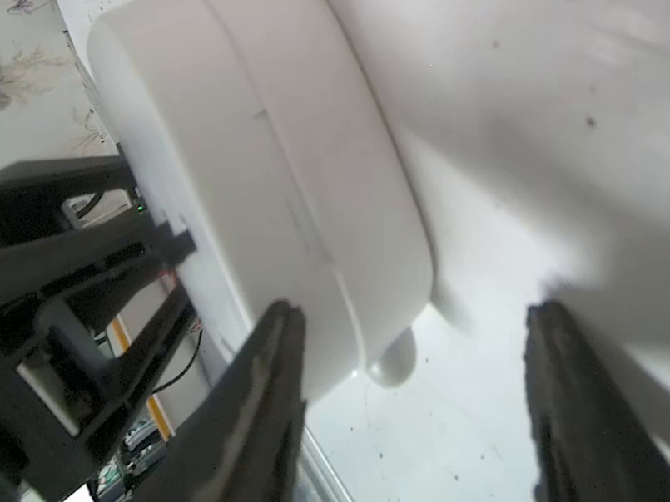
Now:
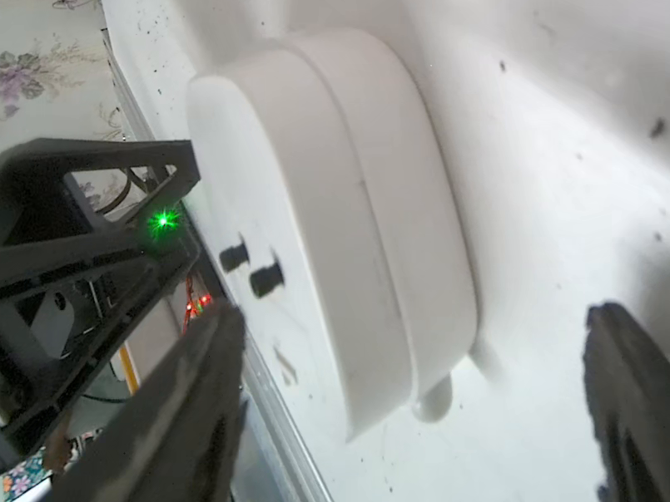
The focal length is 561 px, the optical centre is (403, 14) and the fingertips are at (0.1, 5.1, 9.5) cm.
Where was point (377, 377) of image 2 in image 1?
[321, 341]
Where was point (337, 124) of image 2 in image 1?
[227, 54]
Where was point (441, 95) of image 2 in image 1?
[352, 9]
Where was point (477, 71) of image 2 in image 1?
out of view
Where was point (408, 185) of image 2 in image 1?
[321, 118]
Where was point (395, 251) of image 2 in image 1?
[314, 192]
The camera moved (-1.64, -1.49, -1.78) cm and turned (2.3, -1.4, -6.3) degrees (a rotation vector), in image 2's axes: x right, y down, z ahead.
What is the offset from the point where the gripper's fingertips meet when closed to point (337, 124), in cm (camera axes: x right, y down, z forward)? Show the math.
In image 1: (227, 54)
Lens distortion: small
Without the rotation = (227, 54) rotated by (-2.3, 1.4, 6.3) degrees = (237, 58)
Parallax in x = 237 − 337 = -100 px
Pixels from centre = 237 − 403 = -166 px
Depth = (focal length × move right − pixels from centre × move ahead) ÷ parallax = (561 × (-1.64) − (-166) × (-1.78)) ÷ (-100) = (-920.04 − 295.48) ÷ (-100) = -1215.52 ÷ (-100) = 12.2 cm
Right of the camera ≈ -1.4 cm
Down from the camera ≈ 2.2 cm
Offset = (right, down, depth) − fingertips = (-1.4, 2.2, 12.2) − (0.1, 5.1, 9.5) = (-1.5, -2.9, 2.7) cm
Between the fingers? no
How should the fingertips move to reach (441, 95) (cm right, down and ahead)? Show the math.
In image 1: (352, 9)
Lens distortion: small
Without the rotation = (352, 9) rotated by (-2.3, 1.4, 6.3) degrees = (365, 27)
Parallax in x = 365 − 441 = -76 px
Pixels from centre = 365 − 403 = -38 px
Depth = (focal length × move right − pixels from centre × move ahead) ÷ parallax = (561 × (-1.64) − (-38) × (-1.78)) ÷ (-76) = (-920.04 − 67.64) ÷ (-76) = -987.68 ÷ (-76) = 13.0 cm
Right of the camera ≈ 0.9 cm
Down from the camera ≈ 1.7 cm
Offset = (right, down, depth) − fingertips = (0.9, 1.7, 13.0) − (0.1, 5.1, 9.5) = (0.8, -3.4, 3.5) cm
Between the fingers? no
